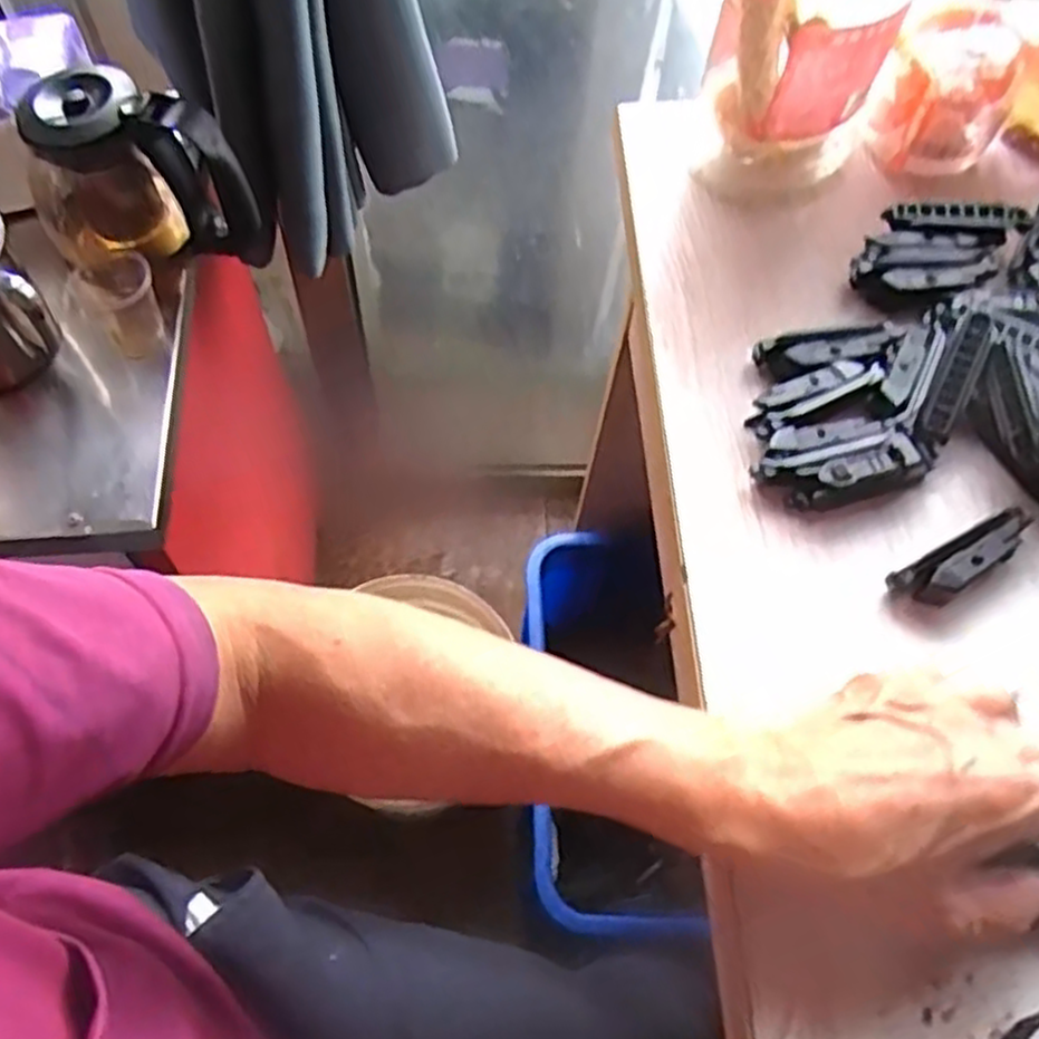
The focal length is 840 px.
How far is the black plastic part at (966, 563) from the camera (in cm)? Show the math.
Edge pixels: (890, 597), (1031, 518)
True size ≈ 7.9 cm
Apparent size = √((1031 - 890)² + (597 - 518)²) = 162 px
Depth = focal length × true size / apparent size = 840 × 7.9 / 162 = 41.0 cm
